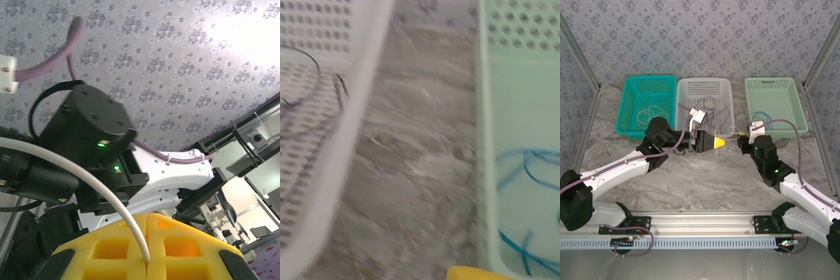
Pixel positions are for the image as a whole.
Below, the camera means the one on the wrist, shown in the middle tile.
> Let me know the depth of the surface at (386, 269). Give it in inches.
About 11.4 inches.
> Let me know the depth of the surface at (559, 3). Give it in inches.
About 17.4 inches.
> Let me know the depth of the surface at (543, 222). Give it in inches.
About 13.0 inches.
